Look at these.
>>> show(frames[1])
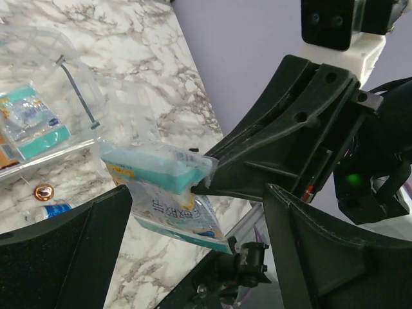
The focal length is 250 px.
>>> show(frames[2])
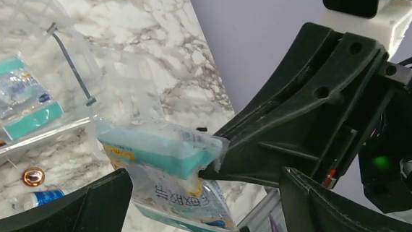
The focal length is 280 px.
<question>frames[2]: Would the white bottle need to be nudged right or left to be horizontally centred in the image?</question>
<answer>right</answer>
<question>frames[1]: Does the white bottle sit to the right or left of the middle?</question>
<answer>left</answer>
